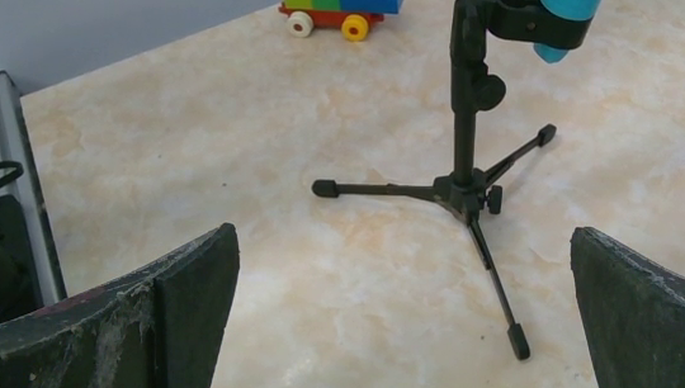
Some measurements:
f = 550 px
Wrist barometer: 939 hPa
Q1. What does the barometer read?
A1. The barometer reads 939 hPa.

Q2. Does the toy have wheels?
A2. Yes, the toy has wheels.

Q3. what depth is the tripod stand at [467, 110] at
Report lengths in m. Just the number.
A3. 0.332

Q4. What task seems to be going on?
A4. The gripper seems to be approaching the black stand or the blue item it holds.

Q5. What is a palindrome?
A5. A palindrome is a word or phrase that reads the same forwards and backwards.

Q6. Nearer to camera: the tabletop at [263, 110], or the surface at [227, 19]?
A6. tabletop at [263, 110]

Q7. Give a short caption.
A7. Gripper facing a black stand

